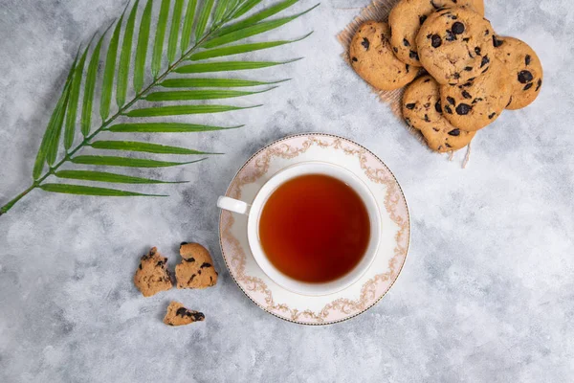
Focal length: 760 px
[request] Depth estimate for the chocolate chip cookie seen at (455,45), please. I need it in millimetres.
[reply] 547 millimeters.
[request] How far away from the viewer does the white teacup seen at (261,204) sit, in millimetres?
[reply] 534 millimeters.
[request] Tell me the distance from the viewpoint to the saucer seen at (378,265). I need it in millimetres.
[reply] 577 millimeters.
[request] Straight-line distance, the chocolate chip cookie seen at (455,45) to the surface at (437,297), in millimetres?
[reply] 202 millimeters.
[request] Please tell me the depth of the broken cookie piece seen at (153,274) as seen from the camera. I need it in millimetres.
[reply] 599 millimeters.
[request] In this picture, how far from the camera is the surface at (362,57), in millimetres?
[reply] 586 millimeters.
[request] i need the depth for the surface at (437,297)
I need it in millimetres.
[reply] 614 millimeters.
